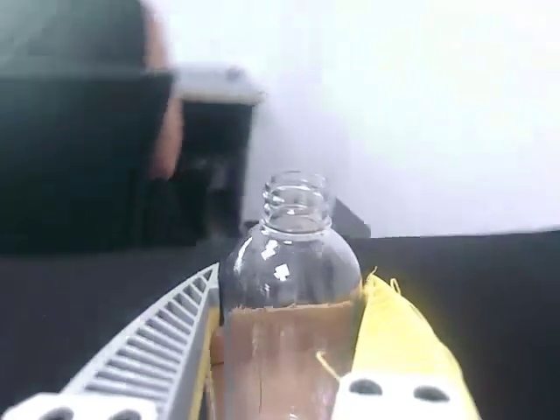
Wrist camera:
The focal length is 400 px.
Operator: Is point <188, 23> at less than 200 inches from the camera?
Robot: yes
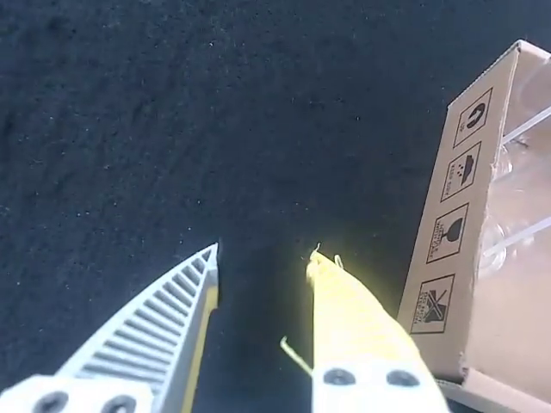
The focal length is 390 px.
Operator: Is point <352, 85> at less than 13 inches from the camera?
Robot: yes
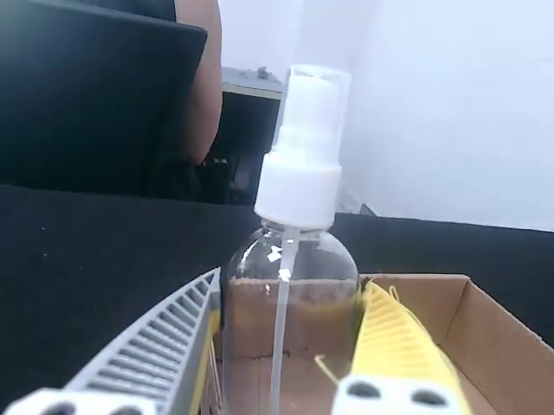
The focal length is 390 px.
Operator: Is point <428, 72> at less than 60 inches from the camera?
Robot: yes
